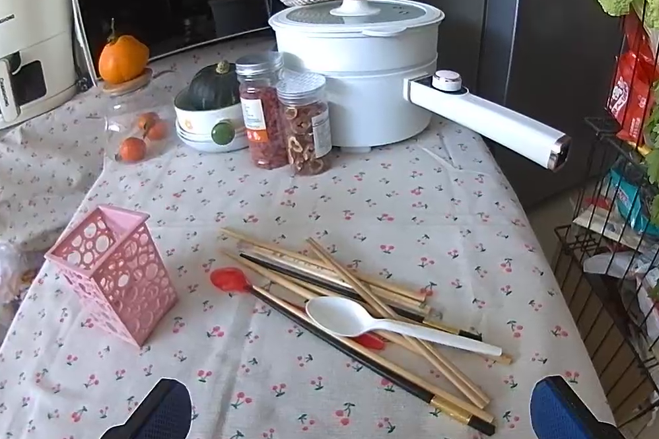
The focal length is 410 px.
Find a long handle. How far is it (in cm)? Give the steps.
Pixel: (432, 335)
Opposite edges: (375, 321), (501, 352)
Size in pixels = sqrt((501 - 375)**2 + (352 - 321)**2) = 130 px
True size ~ 10.5 cm
Distance = focal length * true size / size in pixels = 410 * 10.5 / 130 = 33.1 cm
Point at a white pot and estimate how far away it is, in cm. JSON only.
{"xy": [369, 43], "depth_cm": 41.6}
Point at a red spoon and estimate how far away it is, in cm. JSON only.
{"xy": [230, 278], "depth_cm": 38.4}
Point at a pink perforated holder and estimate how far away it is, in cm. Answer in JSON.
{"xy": [109, 257], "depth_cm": 27.1}
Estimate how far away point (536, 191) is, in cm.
87.2
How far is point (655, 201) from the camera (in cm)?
26.4
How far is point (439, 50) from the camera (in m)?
0.707
